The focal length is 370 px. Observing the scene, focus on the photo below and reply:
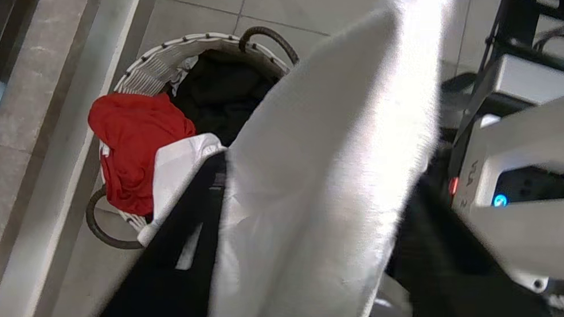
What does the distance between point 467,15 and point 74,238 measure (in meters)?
1.172

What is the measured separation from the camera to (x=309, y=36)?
0.985 m

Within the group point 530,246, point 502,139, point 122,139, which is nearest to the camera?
point 530,246

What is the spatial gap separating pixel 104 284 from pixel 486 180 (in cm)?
80.0

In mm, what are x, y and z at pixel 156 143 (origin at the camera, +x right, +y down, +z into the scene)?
(-205, -24, 607)

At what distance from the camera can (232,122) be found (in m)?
0.645

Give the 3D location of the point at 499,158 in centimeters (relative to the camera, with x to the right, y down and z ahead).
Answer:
(25.1, 0.0, 43.5)

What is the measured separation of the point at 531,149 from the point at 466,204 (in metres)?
0.102

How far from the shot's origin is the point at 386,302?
641 mm

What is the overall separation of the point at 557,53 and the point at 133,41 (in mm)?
864

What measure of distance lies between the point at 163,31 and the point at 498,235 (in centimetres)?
89.9

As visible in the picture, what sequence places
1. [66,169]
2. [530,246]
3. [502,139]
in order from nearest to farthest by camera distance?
[530,246] < [502,139] < [66,169]

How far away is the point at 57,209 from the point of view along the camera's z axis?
2.621 feet

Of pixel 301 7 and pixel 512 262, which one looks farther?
pixel 301 7

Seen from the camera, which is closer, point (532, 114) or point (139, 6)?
point (532, 114)

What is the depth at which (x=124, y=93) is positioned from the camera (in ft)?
2.061

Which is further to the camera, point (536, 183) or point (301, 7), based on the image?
point (301, 7)

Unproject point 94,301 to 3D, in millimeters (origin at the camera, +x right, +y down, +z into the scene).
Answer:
(-430, 326, 823)

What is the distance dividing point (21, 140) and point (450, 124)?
32.54 inches

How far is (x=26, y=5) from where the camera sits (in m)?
0.700

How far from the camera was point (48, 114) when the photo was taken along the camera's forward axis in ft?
2.334

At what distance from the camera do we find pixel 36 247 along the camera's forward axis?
2.481 feet

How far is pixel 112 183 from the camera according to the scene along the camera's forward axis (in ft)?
2.044
